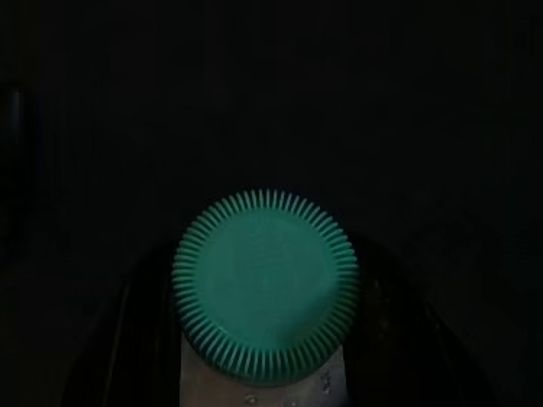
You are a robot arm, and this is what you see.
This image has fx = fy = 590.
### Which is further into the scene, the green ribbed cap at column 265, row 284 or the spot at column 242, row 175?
The spot at column 242, row 175

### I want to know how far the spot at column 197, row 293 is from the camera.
Approx. 83 millimeters

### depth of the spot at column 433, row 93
Approx. 638 millimeters

